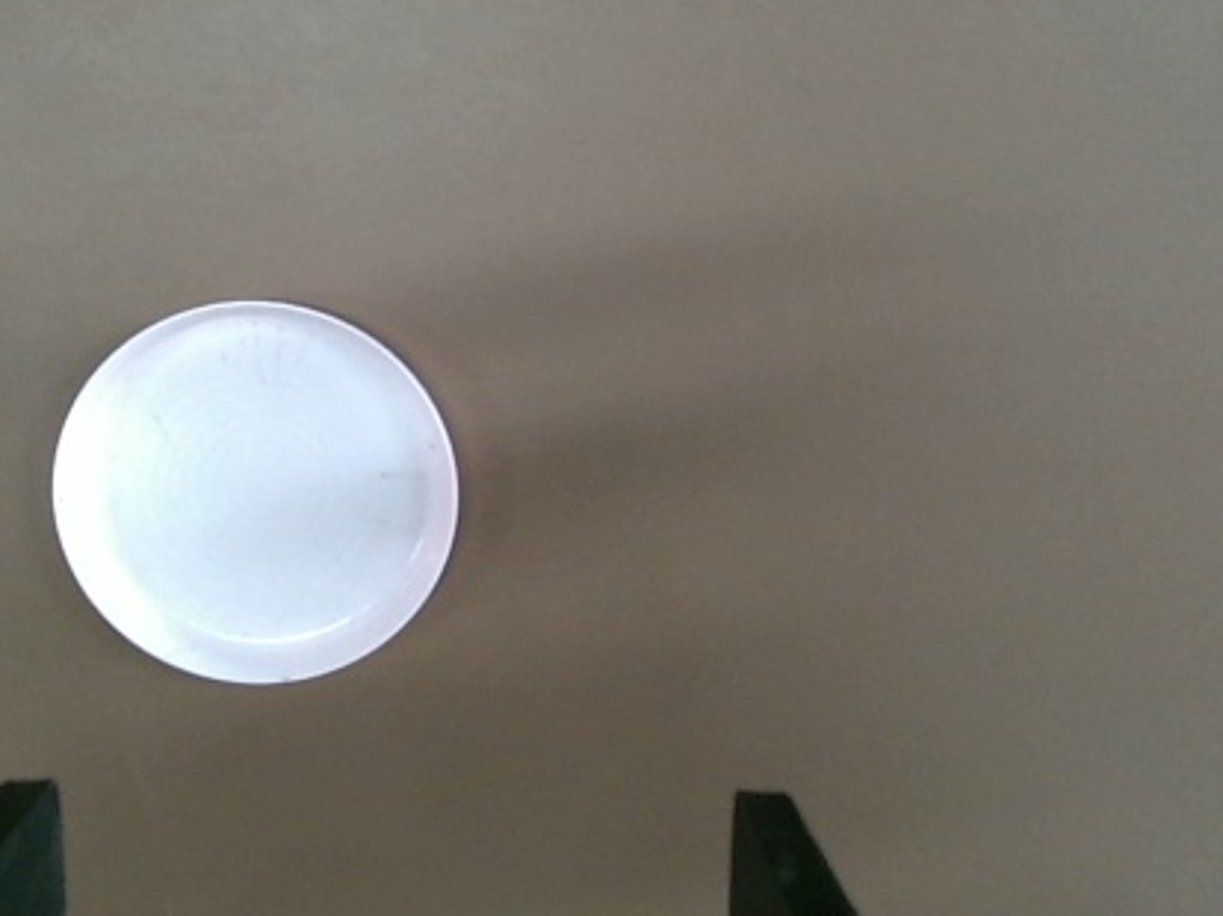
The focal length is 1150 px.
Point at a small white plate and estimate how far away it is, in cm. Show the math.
Position in the image: (255, 462)
Opposite edges: (54, 491), (456, 491)
Size in pixels = 456 - 54 = 402 px
Physical size: about 18.5 cm
Distance from the camera = focal length * physical size / size in pixels = 1150 * 18.5 / 402 = 52.9 cm
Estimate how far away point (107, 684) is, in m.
0.562
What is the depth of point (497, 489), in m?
0.555
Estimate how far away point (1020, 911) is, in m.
0.628
